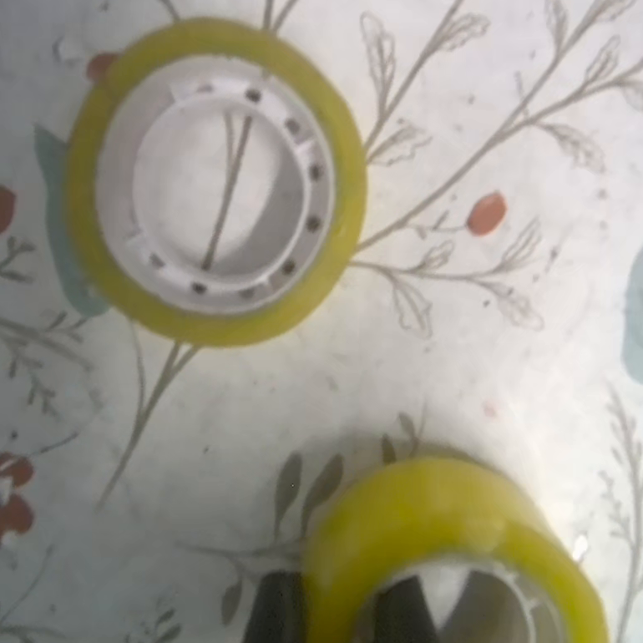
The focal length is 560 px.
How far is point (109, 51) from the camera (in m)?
0.099
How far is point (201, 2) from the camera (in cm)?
9.9
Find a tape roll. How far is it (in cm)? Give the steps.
Pixel: (207, 65)
Edges: (128, 314), (301, 55)
Apparent size = sqrt((301 - 128)^2 + (314 - 55)^2) = 311 px
Physical size ≈ 5.3 cm
Depth = focal length * physical size / apparent size = 560 * 5.3 / 311 = 9.5 cm
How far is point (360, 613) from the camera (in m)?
0.085
